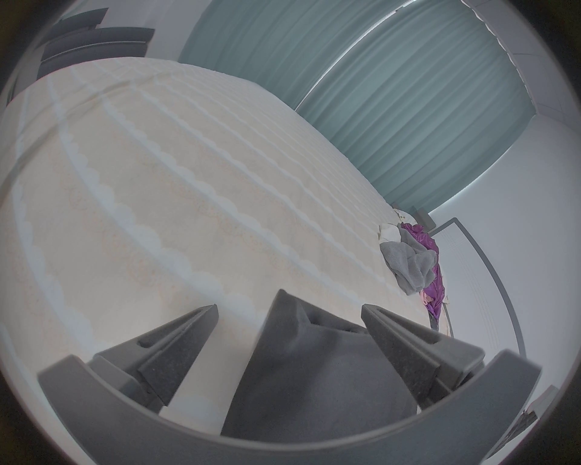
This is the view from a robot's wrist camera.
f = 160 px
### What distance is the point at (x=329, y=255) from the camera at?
roughly 21.7 cm

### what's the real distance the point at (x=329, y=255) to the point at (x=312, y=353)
roughly 13.3 cm

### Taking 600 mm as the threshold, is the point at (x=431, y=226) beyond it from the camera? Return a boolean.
true

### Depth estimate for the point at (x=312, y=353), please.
roughly 10.8 cm

